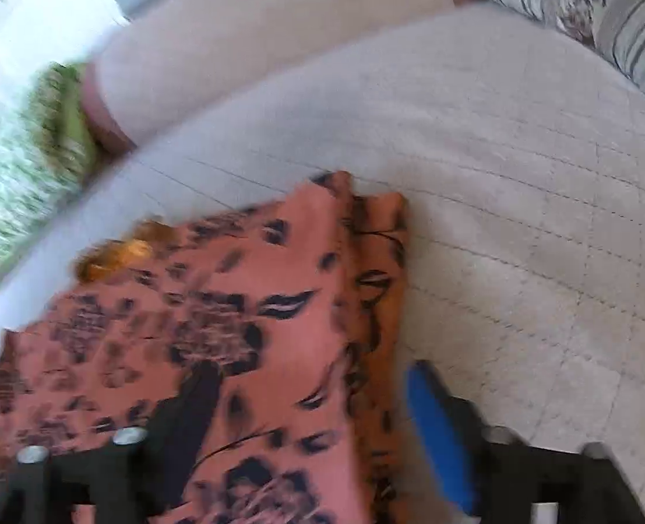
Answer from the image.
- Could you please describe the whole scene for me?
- A piece of reddish-orange fabric with a dark floral print lies folded on a pale quilted surface that looks like a bed. Dark gripper parts, one with a blue pad, reach in from the bottom of the view. Along the top and left are a beige cushion-like shape and some patterned green and grey fabrics.
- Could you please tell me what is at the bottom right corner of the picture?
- A black gripper finger with a blue pad
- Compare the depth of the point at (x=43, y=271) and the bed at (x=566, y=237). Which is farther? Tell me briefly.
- The point at (x=43, y=271).
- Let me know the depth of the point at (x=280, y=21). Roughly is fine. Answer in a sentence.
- It's about 18 in away.
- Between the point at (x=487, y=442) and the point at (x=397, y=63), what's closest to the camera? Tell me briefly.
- The point at (x=487, y=442), by the look of it.
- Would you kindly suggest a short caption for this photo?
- Gripper over folded floral cloth
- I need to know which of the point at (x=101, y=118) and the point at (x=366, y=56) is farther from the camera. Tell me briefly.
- The point at (x=101, y=118), I'd say.
